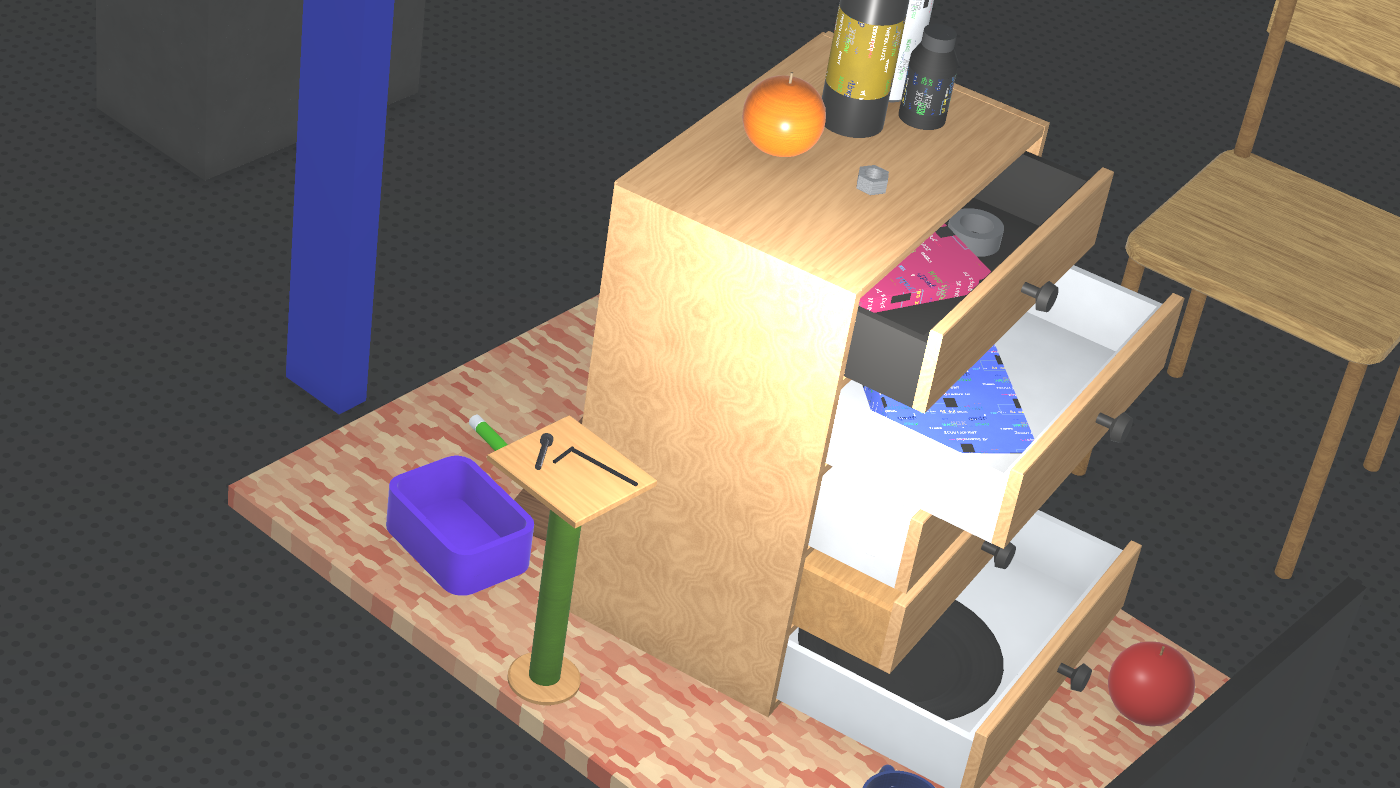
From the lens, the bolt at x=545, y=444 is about 2.24 m away.
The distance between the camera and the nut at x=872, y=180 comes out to 2.22 m.
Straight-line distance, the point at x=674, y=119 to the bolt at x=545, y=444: 2.84 m.
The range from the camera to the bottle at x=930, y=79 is 2.30 m.
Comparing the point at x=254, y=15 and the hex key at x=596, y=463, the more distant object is the point at x=254, y=15.
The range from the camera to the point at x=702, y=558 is 2.33 m.
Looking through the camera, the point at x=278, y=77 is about 4.63 m away.
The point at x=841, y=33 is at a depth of 2.25 m.
